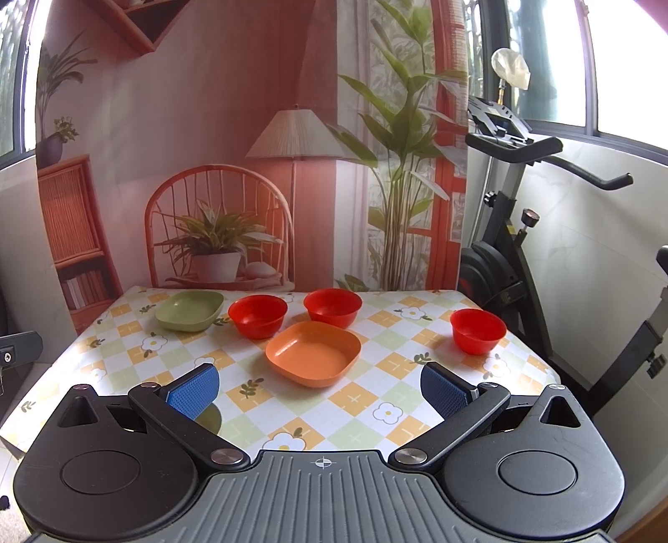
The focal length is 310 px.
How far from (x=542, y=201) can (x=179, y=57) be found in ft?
4.190

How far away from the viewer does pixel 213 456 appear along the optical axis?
5.6cm

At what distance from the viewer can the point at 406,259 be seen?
3.000ft

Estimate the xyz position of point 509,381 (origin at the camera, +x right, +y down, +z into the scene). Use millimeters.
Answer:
(349, 164, 478)

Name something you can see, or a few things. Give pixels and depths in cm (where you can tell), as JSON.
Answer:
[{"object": "red bowls", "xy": [258, 315]}, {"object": "exercise bike", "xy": [514, 259], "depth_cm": 80.5}, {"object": "orange plate", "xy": [313, 353], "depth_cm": 56.7}]

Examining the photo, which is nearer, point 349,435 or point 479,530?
point 479,530

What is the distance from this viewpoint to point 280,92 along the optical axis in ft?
2.163

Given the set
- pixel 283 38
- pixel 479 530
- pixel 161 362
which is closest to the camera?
pixel 479 530

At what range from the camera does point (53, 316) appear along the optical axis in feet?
3.576

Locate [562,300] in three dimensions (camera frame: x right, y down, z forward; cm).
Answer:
(88.5, 3.2, 88.2)

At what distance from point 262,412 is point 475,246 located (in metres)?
0.878

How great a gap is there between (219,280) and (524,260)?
2.985 feet

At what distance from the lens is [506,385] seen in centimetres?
46.9

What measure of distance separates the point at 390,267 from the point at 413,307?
233 mm

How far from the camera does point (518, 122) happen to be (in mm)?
778

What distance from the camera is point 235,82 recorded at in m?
0.627

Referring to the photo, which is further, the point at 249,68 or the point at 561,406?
the point at 249,68

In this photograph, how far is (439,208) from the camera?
0.855m
